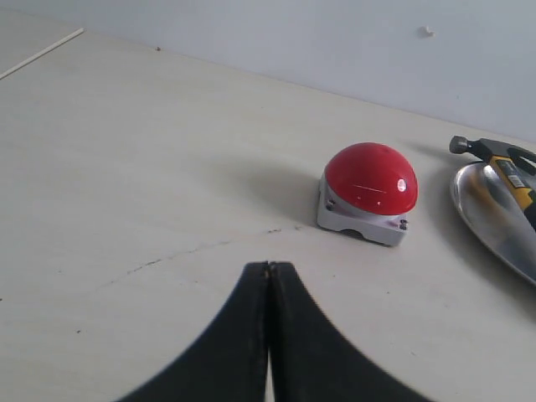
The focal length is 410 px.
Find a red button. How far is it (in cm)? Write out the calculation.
Position in the image: (369, 173)
Endpoints: (327, 166), (417, 188)
Span in the image = sqrt((417 - 327)^2 + (188 - 166)^2) = 93 px
Real span: about 8.7 cm
Distance from the camera = focal length * real span / span in the image = 410 * 8.7 / 93 = 38.4 cm
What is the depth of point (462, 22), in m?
0.587
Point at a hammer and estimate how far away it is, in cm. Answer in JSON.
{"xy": [505, 157], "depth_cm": 53.1}
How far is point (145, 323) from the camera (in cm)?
28.9
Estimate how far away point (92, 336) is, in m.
0.275
